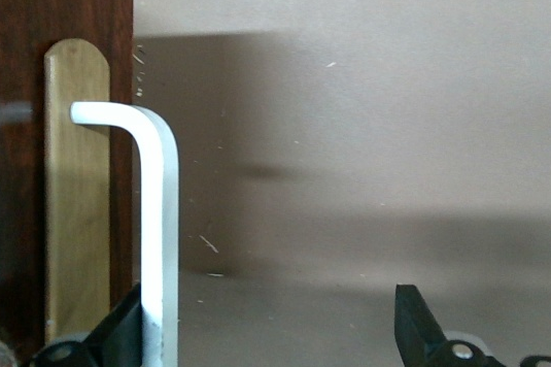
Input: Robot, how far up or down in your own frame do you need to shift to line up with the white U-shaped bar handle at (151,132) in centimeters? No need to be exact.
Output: up by 7 cm
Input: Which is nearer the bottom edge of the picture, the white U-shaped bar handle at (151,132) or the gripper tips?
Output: the gripper tips
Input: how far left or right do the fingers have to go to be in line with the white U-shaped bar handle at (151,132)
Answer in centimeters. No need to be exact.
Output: left by 4 cm
